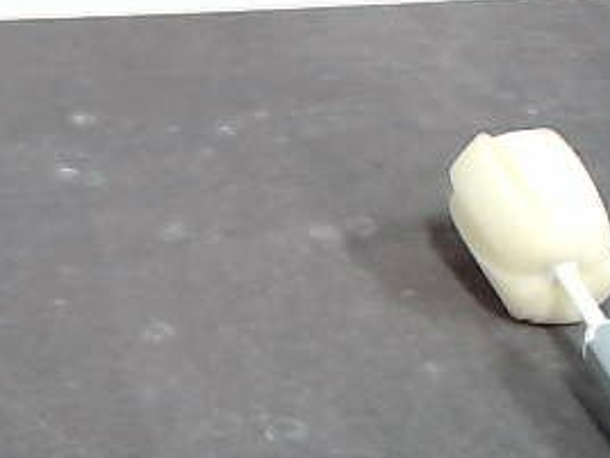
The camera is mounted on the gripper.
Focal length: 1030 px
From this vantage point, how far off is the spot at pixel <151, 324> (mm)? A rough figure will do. 393
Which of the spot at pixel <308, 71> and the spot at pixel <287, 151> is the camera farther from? spot at pixel <308, 71>
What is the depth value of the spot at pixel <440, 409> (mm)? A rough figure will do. 360
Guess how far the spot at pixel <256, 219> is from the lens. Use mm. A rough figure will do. 482
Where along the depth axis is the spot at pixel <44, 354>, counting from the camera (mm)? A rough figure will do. 369
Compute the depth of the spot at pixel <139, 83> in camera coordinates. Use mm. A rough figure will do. 635
